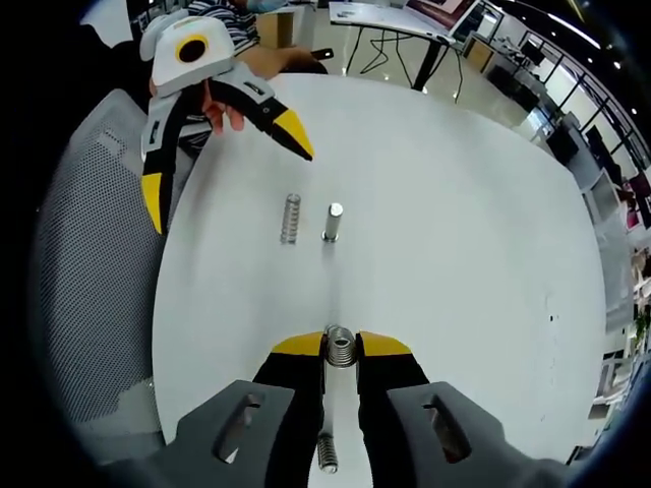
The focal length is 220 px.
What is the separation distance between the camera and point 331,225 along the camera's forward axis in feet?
0.611

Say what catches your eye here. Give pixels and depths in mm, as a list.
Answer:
- loose spring (292, 218): 224 mm

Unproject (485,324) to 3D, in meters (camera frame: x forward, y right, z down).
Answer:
(0.199, 0.184, 0.102)

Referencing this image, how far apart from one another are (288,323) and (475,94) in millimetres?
3388

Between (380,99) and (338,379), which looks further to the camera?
(380,99)

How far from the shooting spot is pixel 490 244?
0.792 feet

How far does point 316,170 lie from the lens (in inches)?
9.98

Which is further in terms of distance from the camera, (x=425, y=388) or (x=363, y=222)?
(x=363, y=222)

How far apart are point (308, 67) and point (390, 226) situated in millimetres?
566

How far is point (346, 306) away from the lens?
0.647 ft

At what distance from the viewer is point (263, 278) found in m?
0.200

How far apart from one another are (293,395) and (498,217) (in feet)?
1.149

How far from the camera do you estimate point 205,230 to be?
0.212 metres

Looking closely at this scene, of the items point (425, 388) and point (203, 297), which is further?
point (203, 297)

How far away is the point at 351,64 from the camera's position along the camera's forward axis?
2.228 feet

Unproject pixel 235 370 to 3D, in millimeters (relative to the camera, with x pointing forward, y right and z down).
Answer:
(162, -93, 123)

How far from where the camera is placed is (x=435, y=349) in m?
0.186

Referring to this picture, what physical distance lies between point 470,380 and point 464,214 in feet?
0.707
